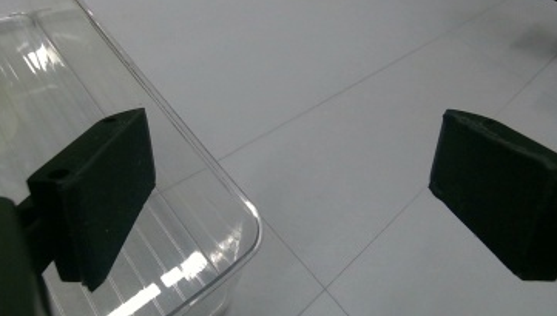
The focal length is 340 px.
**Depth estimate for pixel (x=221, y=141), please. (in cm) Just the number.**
20.6

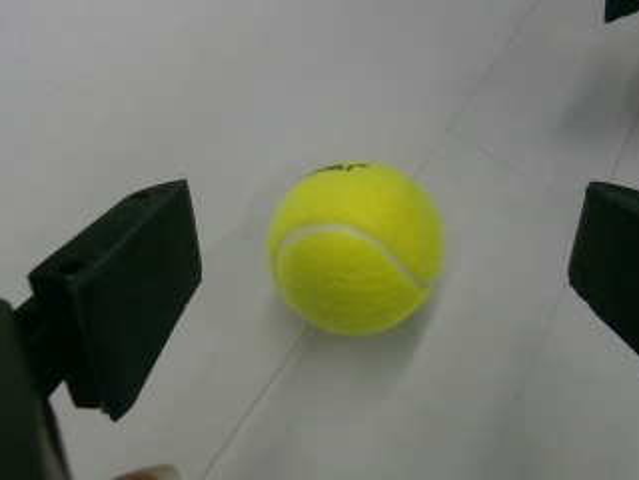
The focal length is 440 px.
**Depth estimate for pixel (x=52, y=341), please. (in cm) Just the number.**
6.7

